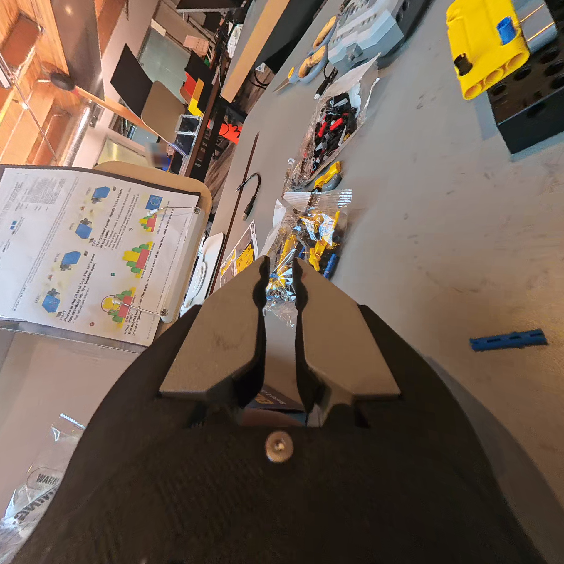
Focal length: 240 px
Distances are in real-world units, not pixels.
distance from point x=409, y=82 to point x=300, y=273:
20.0 cm
point x=174, y=136 to point x=348, y=131 straight line:
192.8 cm
point x=348, y=131 vs point x=300, y=273 closest:
point x=300, y=273
